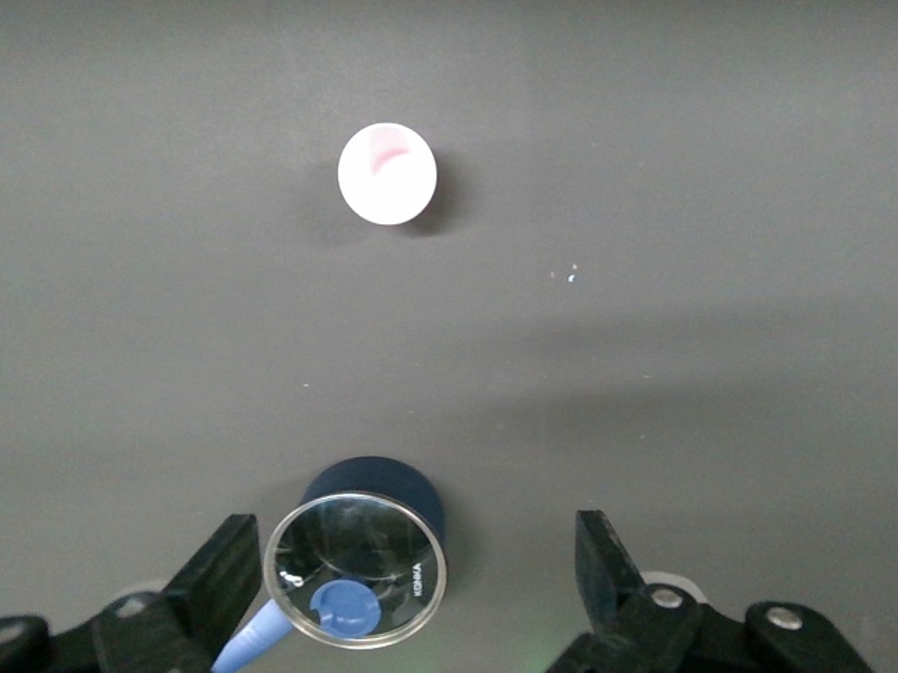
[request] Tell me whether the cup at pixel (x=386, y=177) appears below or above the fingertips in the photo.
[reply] Above
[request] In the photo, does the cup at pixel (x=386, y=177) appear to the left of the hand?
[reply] Yes
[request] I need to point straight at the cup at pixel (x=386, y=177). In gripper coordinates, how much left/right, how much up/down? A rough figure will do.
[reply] 0.05 meters to the left, 0.18 meters up
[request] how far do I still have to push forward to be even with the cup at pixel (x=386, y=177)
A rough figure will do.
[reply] 0.33 meters
